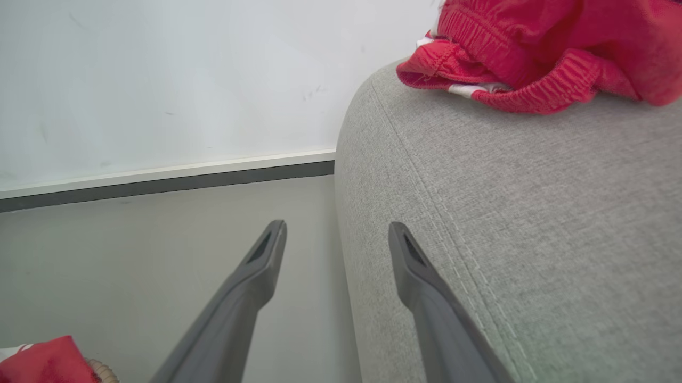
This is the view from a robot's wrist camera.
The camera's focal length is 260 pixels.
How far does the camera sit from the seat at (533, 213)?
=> 0.108 metres
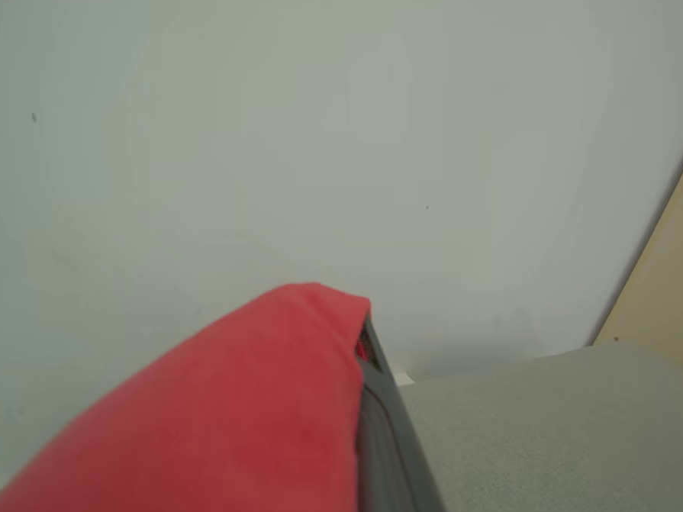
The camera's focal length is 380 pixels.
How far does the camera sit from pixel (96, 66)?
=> 0.395 metres
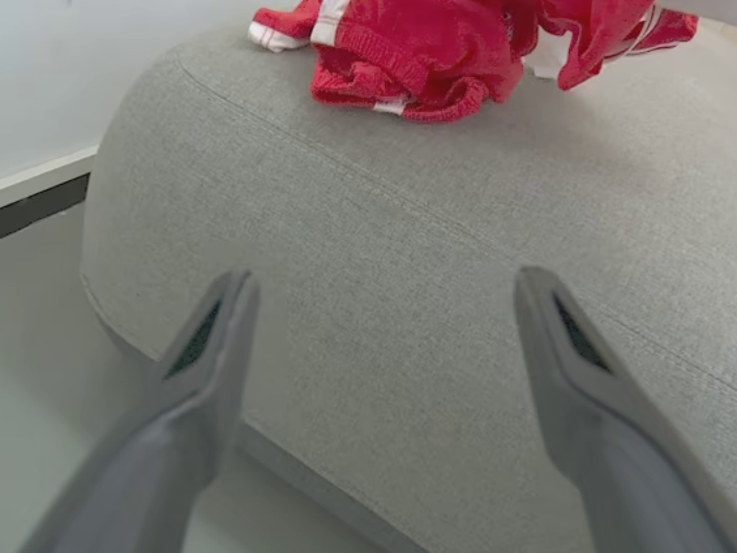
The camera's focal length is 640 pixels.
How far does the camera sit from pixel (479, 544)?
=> 0.432 metres
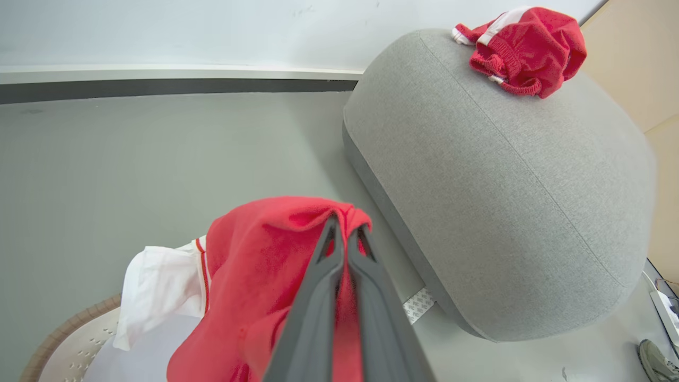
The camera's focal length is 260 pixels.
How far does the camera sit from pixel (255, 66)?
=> 0.595 metres
